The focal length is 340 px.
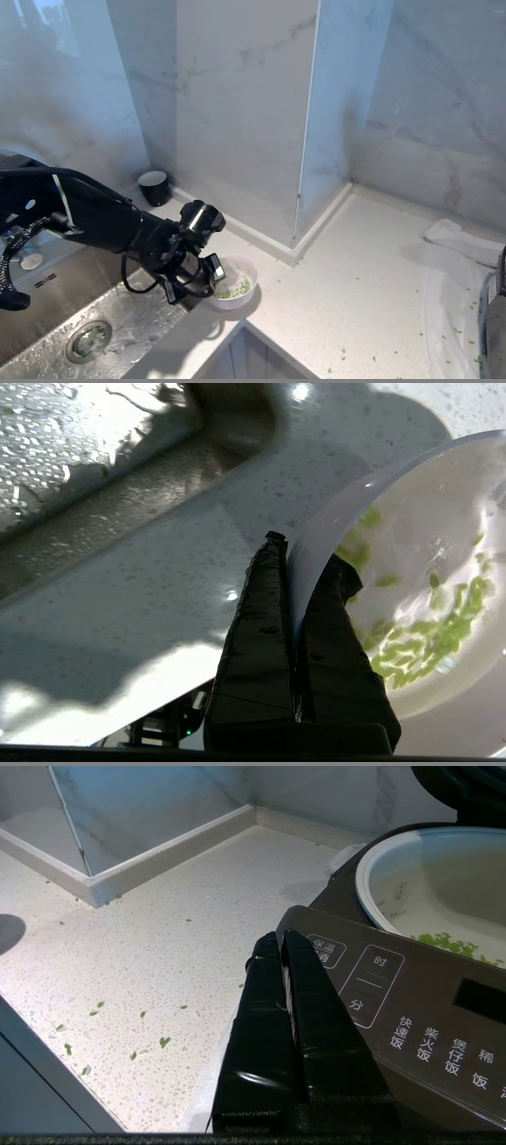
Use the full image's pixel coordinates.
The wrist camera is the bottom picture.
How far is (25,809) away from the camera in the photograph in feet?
1.809

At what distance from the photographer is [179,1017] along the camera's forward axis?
394mm

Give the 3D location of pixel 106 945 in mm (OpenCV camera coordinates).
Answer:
(-208, -13, 490)

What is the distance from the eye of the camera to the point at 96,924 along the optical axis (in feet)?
1.723

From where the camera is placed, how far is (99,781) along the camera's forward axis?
0.492 meters

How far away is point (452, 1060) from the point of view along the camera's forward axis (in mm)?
131

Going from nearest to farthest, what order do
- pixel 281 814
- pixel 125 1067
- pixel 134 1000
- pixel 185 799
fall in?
pixel 125 1067 < pixel 134 1000 < pixel 185 799 < pixel 281 814

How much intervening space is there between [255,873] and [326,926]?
459 mm

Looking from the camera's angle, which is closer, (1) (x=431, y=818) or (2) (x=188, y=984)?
(2) (x=188, y=984)

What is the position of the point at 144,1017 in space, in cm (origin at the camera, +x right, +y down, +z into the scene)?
(-12.5, 7.2, 39.6)

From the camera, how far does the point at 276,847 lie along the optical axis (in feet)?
2.303

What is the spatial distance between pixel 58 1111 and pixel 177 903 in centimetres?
53.8

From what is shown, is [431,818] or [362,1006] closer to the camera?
[362,1006]

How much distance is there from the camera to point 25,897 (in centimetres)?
58.4

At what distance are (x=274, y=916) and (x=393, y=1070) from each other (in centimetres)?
40.7

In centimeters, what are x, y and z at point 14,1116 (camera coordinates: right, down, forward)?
(-44.9, 30.5, 64.9)

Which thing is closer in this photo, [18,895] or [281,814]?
[18,895]

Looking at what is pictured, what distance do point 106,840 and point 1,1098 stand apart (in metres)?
0.492

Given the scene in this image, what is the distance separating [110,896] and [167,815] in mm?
177

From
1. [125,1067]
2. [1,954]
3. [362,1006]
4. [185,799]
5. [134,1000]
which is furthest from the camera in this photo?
[185,799]

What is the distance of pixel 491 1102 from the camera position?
0.394ft

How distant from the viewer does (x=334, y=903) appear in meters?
0.276

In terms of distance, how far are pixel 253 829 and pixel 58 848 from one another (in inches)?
15.54
